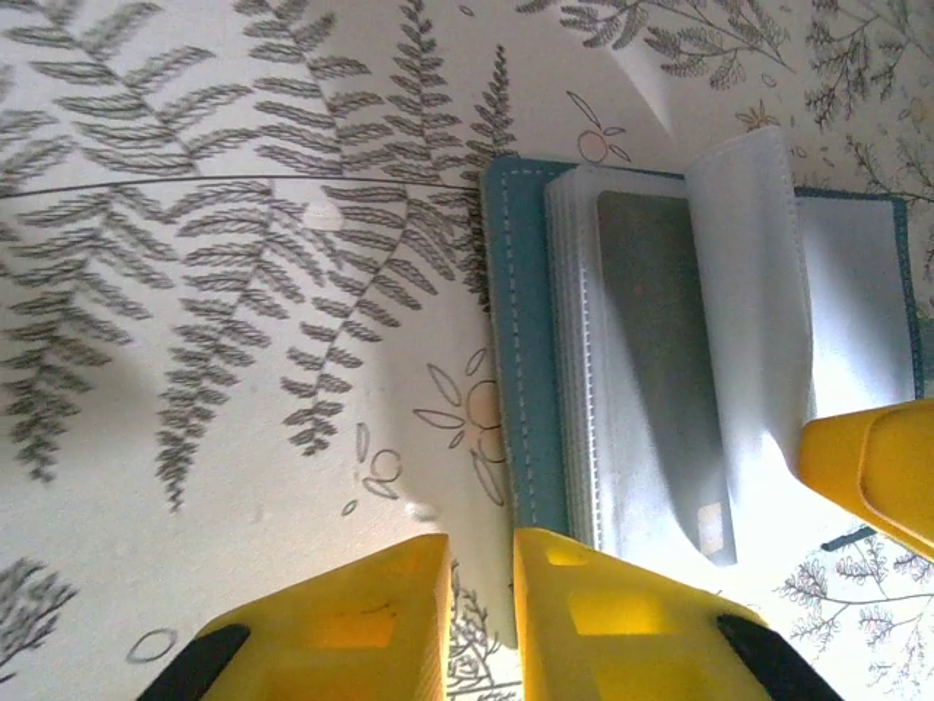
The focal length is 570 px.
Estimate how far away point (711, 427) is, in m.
0.128
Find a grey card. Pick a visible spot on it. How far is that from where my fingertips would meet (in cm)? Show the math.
Where the fingertips would meet: pixel (483, 559), depth ≈ 9.4 cm
Grey card: pixel (653, 298), depth ≈ 12.1 cm
Ahead = object depth − fingertip depth = 12.1 − 9.4 = 2.7 cm
Right of the fingertips ≈ 3.7 cm
Down from the fingertips ≈ -4.6 cm
Total distance = √(ahead² + right² + down²) = √(2.7² + 3.7² + (-4.6)²) = 6.5 cm
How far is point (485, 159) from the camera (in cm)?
12.1
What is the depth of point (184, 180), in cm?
9.3
